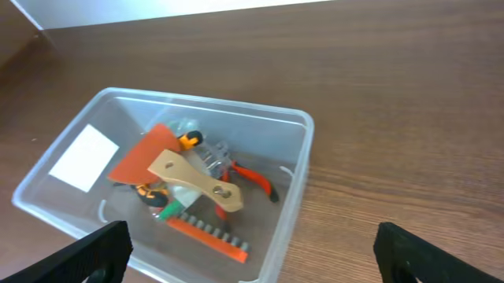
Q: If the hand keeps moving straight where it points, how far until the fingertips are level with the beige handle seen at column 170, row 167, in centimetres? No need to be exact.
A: about 19 cm
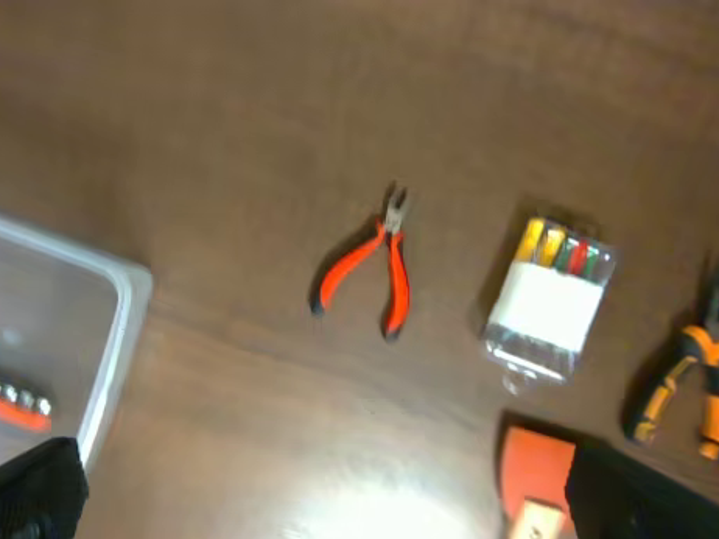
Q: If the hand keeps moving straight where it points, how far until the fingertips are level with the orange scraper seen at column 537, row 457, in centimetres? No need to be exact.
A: about 23 cm
